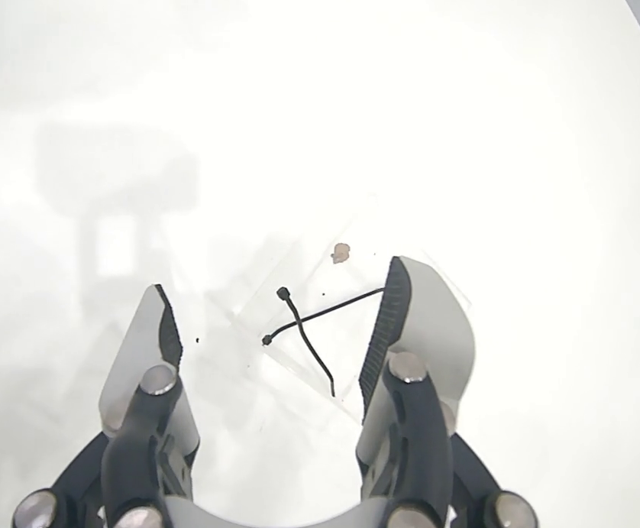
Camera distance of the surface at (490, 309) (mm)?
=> 299 millimetres
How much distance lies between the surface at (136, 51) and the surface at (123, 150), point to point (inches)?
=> 2 inches
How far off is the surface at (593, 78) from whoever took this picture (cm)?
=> 34 centimetres
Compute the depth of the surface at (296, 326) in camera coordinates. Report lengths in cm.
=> 22 centimetres
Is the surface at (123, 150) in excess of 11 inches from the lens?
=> no
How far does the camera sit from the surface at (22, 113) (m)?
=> 0.15 metres
